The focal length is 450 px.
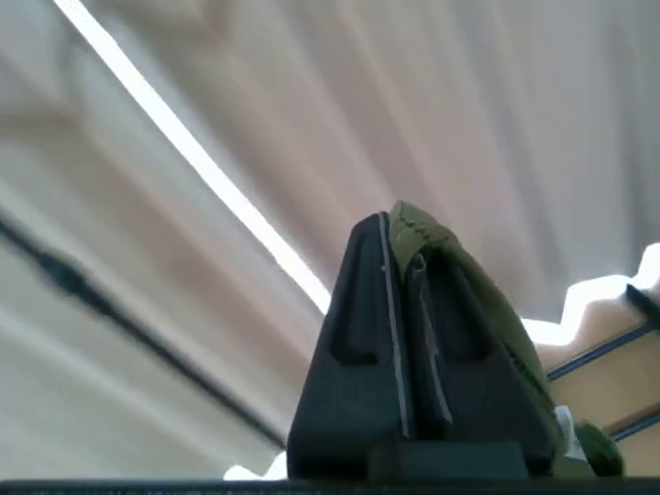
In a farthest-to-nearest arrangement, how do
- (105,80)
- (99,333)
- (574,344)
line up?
1. (574,344)
2. (99,333)
3. (105,80)

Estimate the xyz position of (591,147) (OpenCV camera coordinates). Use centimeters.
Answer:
(47.7, -18.3, 79.6)

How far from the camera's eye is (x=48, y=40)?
21.67 inches

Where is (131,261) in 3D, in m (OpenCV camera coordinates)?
(-0.313, 0.022, 0.734)

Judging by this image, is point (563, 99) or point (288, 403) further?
point (288, 403)

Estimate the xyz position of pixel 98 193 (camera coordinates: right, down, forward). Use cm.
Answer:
(-34.3, -8.1, 69.1)

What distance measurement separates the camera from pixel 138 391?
2.962 ft

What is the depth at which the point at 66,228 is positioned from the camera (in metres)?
0.66

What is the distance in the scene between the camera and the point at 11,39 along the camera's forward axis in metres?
0.57

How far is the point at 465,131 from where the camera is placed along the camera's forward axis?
2.350ft

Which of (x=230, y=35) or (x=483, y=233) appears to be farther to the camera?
(x=483, y=233)

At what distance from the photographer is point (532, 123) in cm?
76.3

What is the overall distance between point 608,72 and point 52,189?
86.7cm

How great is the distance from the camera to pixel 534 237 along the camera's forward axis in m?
0.87

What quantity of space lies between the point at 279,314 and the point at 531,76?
2.063 ft

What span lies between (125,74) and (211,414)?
0.74 meters

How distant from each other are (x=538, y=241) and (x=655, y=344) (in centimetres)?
34.0

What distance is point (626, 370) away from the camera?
2.948 feet

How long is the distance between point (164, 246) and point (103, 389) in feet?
1.30

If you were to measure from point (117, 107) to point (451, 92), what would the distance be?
46.7 centimetres

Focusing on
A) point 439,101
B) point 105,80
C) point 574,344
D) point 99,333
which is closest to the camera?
point 105,80

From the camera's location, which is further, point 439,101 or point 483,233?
point 483,233

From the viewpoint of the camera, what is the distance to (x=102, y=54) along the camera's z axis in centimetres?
55.1
